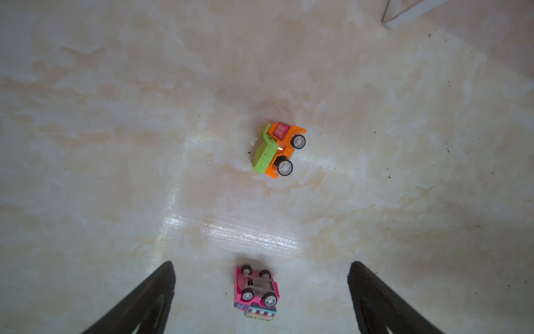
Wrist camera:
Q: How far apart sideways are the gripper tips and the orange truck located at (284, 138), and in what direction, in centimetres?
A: right by 1.9 cm
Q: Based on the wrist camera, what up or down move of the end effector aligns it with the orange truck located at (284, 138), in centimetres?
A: up by 3.7 cm
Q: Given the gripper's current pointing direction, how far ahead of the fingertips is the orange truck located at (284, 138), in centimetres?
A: 8.2 cm
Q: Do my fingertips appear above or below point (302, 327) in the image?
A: above
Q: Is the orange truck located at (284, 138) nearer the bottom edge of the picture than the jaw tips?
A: no
